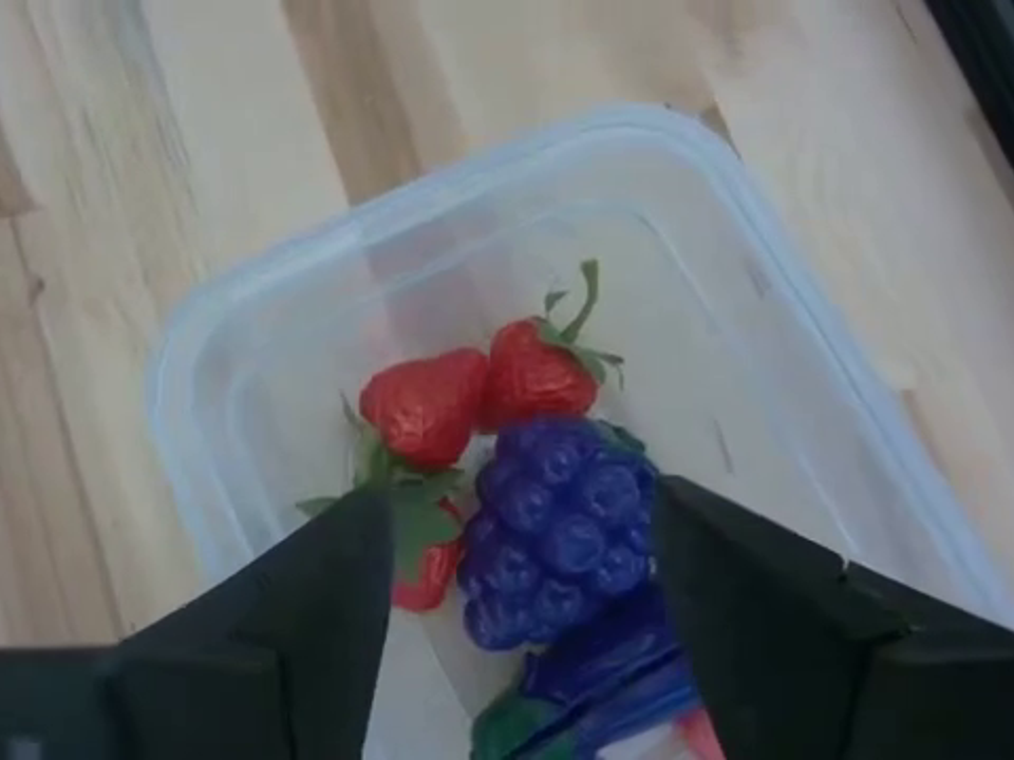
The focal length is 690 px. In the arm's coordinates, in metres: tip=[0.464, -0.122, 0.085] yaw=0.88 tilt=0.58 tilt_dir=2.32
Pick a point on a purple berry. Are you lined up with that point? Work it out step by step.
Purple berry: pixel (575, 541)
Spot straight below the gripper: (484, 511)
Error right in the picture ~ 0.019 m
Error up in the picture ~ -0.007 m
Picture right, in the arm's axes = (cos(yaw), sin(yaw)) = (cos(0.88), sin(0.88)) = (0.637, 0.771)
Picture up, in the arm's axes = (-sin(yaw), cos(yaw)) = (-0.771, 0.637)
Move = error right * picture right + error up * picture up = 0.019 * (0.637, 0.771) + (-0.007) * (-0.771, 0.637) = (0.017, 0.010) m
Target = tip + move = (0.464, -0.122) + (0.017, 0.010) = (0.481, -0.112) m
Distance to move = sqrt(0.017**2 + 0.010**2) = 0.01972 m
Lined up (within 0.02 m)? 0.01972 < 0.02, so yes
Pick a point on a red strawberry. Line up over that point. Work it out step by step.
Red strawberry: pixel (421, 397)
Spot straight below the gripper: (484, 511)
Error right in the picture ~ -0.015 m
Error up in the picture ~ 0.028 m
Picture right, in the arm's axes = (cos(yaw), sin(yaw)) = (cos(0.88), sin(0.88)) = (0.637, 0.771)
Picture up, in the arm's axes = (-sin(yaw), cos(yaw)) = (-0.771, 0.637)
Move = error right * picture right + error up * picture up = -0.015 * (0.637, 0.771) + 0.028 * (-0.771, 0.637) = (-0.031, 0.006) m
Target = tip + move = (0.464, -0.122) + (-0.031, 0.006) = (0.433, -0.116) m
Distance to move = sqrt((-0.031)**2 + 0.006**2) = 0.032 m
Lined up already (within 0.02 m)? 0.032 >= 0.02, so no
